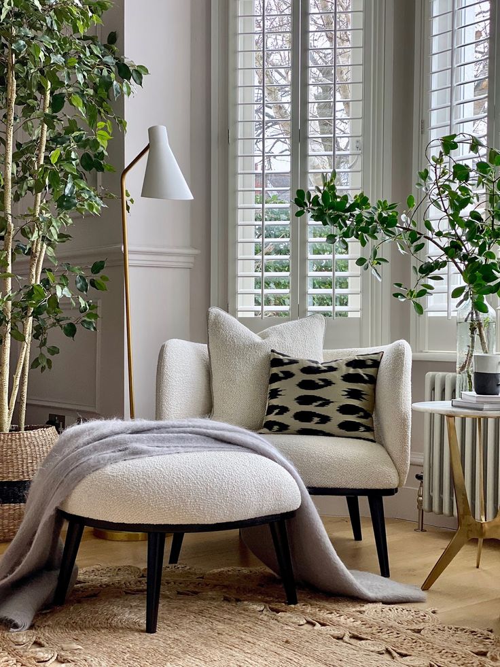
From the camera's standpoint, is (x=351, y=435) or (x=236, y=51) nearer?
(x=351, y=435)

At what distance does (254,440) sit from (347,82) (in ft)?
6.22

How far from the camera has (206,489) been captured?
2.03m

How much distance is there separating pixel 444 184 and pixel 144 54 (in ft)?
5.08

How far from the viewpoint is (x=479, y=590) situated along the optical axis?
8.11 ft

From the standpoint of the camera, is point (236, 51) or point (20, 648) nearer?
point (20, 648)

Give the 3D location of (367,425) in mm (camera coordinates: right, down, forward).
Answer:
(410, 321, 2770)

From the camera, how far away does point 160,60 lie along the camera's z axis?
361 centimetres

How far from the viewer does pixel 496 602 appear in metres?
2.35

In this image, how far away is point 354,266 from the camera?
3.54 meters

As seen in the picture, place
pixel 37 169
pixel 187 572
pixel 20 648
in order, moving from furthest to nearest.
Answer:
pixel 37 169
pixel 187 572
pixel 20 648

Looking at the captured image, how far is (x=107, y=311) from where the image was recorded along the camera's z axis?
3.64 m

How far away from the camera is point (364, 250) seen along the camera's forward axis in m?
3.49

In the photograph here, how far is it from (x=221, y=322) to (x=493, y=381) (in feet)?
3.53

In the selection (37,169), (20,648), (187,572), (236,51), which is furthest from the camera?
(236,51)

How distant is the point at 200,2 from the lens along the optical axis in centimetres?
373

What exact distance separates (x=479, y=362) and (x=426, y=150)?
127cm

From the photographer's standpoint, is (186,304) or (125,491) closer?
(125,491)

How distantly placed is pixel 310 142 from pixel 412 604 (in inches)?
82.0

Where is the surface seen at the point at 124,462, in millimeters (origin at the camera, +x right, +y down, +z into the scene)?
(-332, 340, 2094)

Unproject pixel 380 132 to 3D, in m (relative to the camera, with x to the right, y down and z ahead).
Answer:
(0.57, -0.89, 3.50)

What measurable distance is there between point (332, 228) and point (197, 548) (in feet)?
4.97

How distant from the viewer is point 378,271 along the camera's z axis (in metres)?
3.52
